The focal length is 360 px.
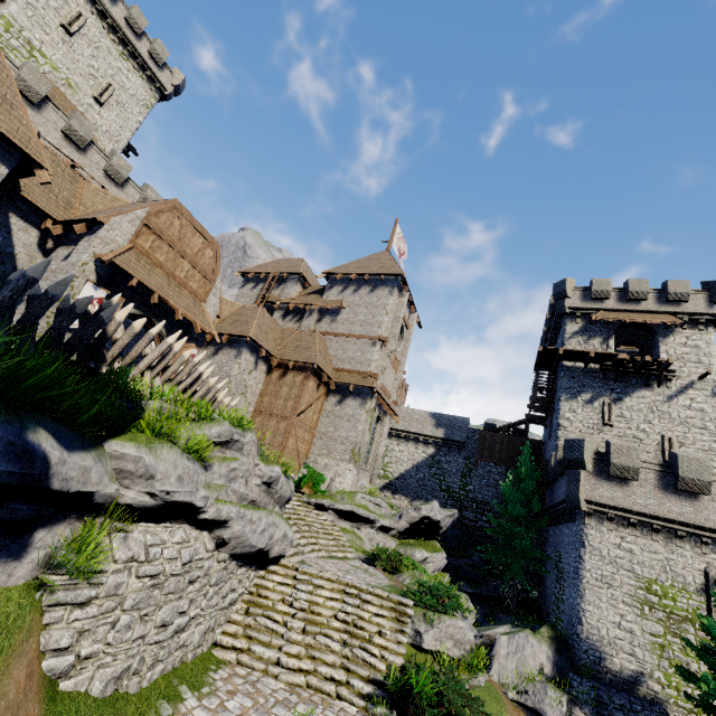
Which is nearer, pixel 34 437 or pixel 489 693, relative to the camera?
pixel 34 437

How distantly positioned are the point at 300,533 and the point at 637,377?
87.9 ft

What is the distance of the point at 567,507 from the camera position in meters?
21.5

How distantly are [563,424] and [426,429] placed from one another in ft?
44.9

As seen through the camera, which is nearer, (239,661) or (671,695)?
(239,661)

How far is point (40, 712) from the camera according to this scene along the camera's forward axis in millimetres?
4945

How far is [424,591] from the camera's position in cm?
1360

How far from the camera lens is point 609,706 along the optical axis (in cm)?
1627

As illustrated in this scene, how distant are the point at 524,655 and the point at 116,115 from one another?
49.4 meters

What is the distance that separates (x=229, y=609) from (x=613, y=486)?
20298 mm

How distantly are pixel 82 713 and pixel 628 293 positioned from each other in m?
36.6

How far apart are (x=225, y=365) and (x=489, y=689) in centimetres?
2048

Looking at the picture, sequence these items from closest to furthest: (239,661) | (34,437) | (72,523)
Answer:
(34,437), (72,523), (239,661)

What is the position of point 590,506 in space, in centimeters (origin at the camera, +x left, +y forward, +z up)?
(-1289, 1988, -823)

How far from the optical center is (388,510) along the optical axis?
23000mm

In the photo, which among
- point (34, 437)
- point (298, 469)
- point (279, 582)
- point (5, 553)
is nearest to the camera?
point (34, 437)

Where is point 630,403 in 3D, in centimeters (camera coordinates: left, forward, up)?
(-2006, 2636, -334)

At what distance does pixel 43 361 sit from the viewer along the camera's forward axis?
16.9 ft

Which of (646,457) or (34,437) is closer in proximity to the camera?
(34,437)

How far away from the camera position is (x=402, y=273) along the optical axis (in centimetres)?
2655

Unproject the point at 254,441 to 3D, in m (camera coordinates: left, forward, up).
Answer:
(3.13, 10.84, -2.52)

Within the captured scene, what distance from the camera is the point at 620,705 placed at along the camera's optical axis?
16.2m

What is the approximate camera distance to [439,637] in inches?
444
